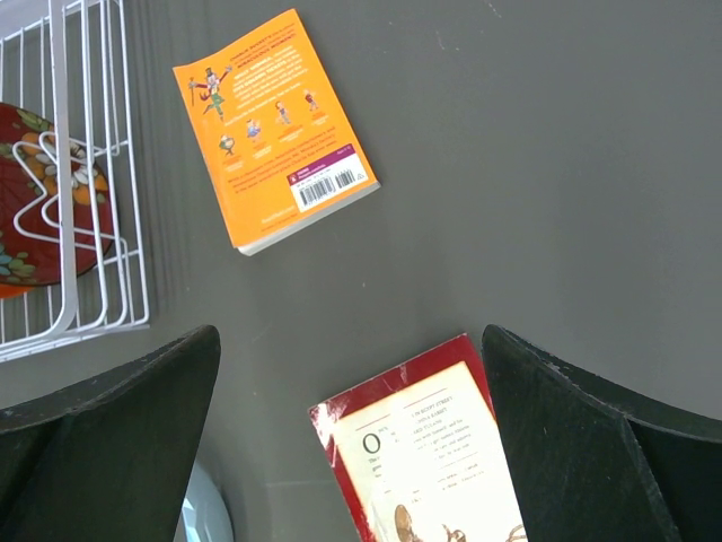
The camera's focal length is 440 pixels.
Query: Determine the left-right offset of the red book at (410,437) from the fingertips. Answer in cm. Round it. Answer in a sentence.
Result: The side-to-side move that centers the gripper on the red book at (410,437) is 4 cm right.
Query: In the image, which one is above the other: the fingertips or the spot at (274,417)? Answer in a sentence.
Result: The fingertips appear above the spot at (274,417) in the image.
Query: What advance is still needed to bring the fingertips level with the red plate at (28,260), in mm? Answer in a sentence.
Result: The along-axis distance from the fingertips to the red plate at (28,260) works out to 153 mm.
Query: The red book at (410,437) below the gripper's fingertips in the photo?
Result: Yes.
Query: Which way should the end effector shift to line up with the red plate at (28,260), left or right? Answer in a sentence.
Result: With respect to the fingers, the red plate at (28,260) is located on the left.
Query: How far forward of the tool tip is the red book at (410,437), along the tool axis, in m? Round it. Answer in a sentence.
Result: The red book at (410,437) lies ahead of the gripper tips, along the gripper axis, by 0.03 m.
